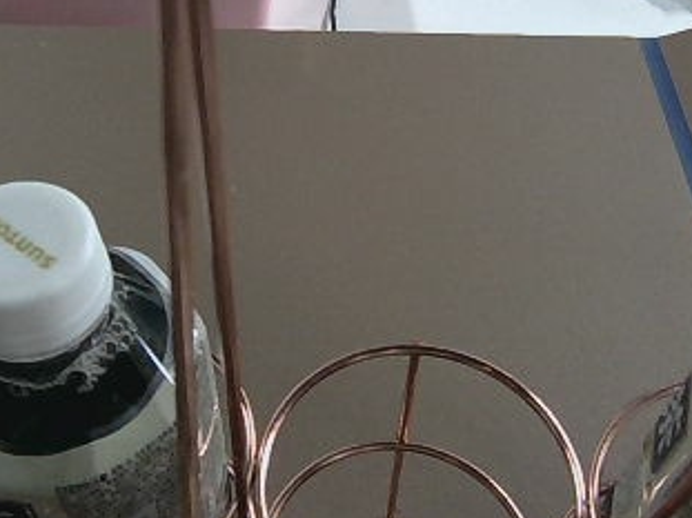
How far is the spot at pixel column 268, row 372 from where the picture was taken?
43 centimeters

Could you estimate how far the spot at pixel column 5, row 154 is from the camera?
49 centimeters

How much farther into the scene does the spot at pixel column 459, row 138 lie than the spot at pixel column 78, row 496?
31 centimeters

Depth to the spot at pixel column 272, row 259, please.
46 centimeters

